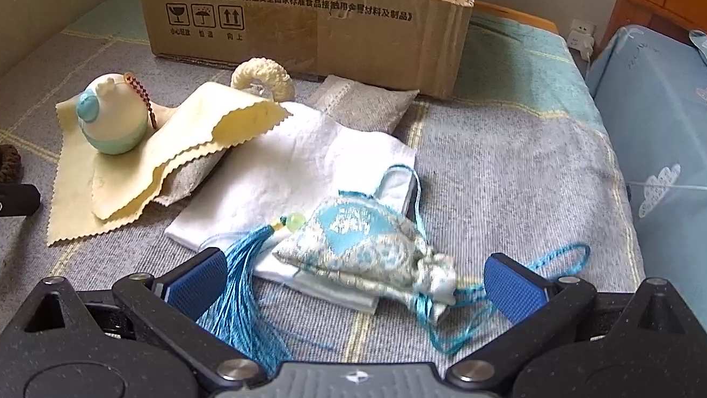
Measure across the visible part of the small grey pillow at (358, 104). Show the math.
Actual span ≈ 6.0 cm
Edge pixels: (310, 96), (404, 113)
Apparent span = √((404 − 310)² + (113 − 96)²) = 96 px
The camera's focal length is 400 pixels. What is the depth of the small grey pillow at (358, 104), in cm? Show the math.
Depth = focal length × actual span / apparent span = 400 × 6.0 / 96 = 25.0 cm
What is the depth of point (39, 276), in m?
0.152
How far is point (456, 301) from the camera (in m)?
0.158
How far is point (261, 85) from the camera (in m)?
0.220
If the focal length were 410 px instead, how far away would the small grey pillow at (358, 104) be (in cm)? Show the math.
Depth = focal length × actual span / apparent span = 410 × 6.0 / 96 = 25.6 cm
